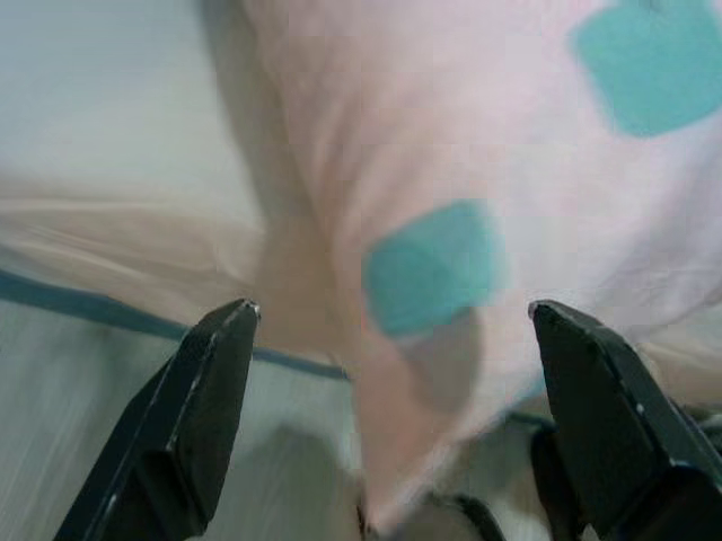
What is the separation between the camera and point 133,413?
7.2cm

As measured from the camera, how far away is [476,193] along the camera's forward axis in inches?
5.49

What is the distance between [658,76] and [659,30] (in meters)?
0.015

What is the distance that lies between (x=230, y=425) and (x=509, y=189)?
0.101 m

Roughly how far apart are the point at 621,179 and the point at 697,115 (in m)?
0.031

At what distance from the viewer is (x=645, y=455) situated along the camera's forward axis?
6.9cm

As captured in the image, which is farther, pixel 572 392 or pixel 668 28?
pixel 668 28

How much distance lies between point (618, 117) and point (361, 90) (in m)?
0.092

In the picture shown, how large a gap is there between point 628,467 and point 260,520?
61.6 cm

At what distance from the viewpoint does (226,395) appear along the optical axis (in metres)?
0.089

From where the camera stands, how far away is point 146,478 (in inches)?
2.64

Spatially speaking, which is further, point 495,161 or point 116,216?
point 116,216

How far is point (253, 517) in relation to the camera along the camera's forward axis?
0.587 m

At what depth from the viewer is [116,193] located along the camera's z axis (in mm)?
309

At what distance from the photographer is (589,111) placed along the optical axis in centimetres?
14.3

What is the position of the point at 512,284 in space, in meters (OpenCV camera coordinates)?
(0.044, 0.004, 0.136)

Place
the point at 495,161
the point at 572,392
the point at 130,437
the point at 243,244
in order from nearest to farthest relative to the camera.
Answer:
the point at 130,437 < the point at 572,392 < the point at 495,161 < the point at 243,244

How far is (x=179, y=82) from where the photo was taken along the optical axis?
329 mm

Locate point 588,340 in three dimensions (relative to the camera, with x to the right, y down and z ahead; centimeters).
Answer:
(4.3, 1.3, 8.7)

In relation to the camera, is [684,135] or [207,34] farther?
[207,34]

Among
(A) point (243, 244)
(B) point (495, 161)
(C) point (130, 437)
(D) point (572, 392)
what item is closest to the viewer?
(C) point (130, 437)

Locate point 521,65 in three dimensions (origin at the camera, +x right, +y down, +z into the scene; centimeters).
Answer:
(5.1, -6.6, 14.8)

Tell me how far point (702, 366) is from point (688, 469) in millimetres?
318
